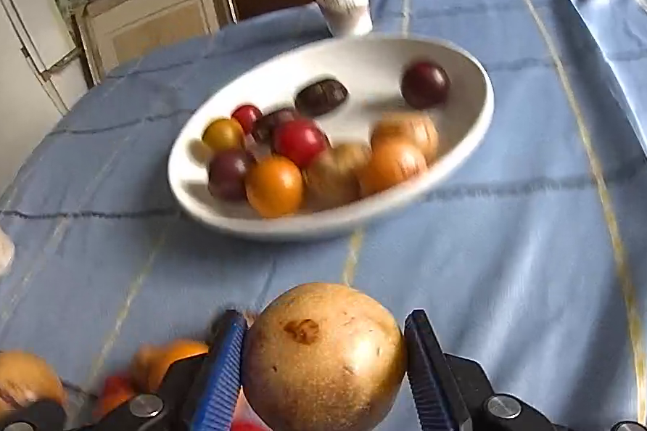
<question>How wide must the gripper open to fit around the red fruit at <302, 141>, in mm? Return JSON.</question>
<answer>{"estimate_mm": 32}</answer>
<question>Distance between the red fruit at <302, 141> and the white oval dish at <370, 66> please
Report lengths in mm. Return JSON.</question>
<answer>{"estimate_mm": 163}</answer>
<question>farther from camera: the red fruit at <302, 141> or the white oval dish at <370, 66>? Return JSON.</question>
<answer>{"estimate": "white oval dish"}</answer>
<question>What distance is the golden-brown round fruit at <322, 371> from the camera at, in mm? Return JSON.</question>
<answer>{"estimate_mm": 101}</answer>
